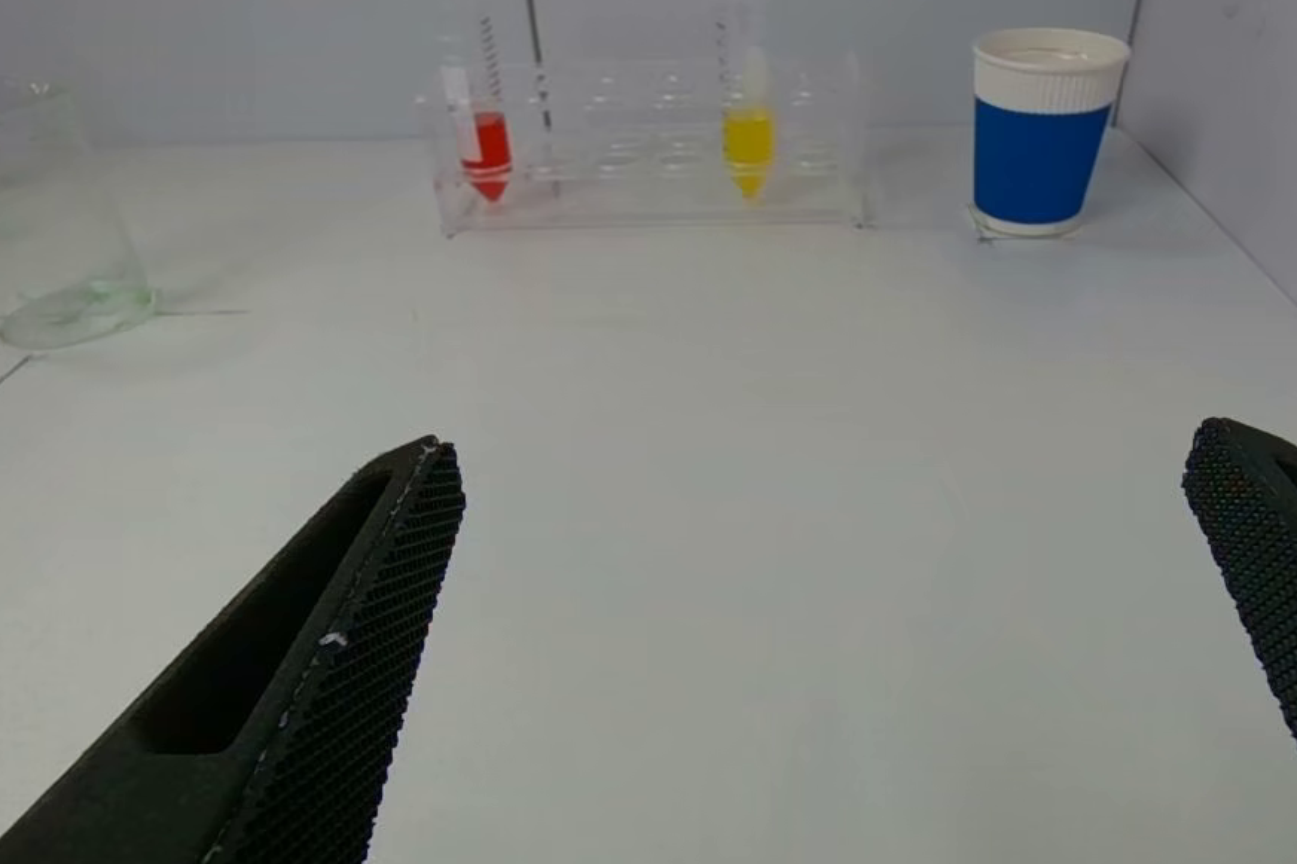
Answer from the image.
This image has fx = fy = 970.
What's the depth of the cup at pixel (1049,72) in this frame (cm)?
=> about 46.2 cm
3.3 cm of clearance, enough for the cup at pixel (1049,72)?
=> no
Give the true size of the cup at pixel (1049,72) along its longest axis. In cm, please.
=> about 10.9 cm
